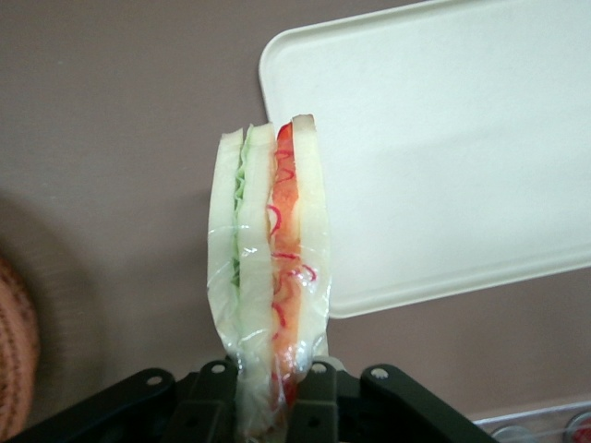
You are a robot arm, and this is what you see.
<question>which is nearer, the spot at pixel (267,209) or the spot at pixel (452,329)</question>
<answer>spot at pixel (267,209)</answer>
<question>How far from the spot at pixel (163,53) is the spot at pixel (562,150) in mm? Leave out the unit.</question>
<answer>382</answer>
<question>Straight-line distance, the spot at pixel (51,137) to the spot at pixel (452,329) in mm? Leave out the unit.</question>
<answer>429</answer>
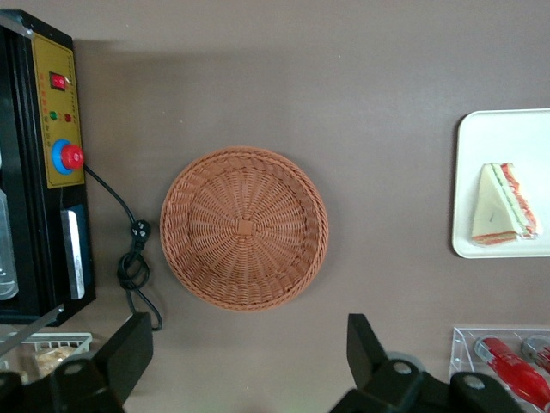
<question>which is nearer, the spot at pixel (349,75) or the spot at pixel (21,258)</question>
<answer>spot at pixel (21,258)</answer>
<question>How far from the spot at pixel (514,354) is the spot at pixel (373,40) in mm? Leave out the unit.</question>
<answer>609</answer>
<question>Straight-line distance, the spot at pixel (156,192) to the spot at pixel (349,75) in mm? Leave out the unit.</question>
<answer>409</answer>
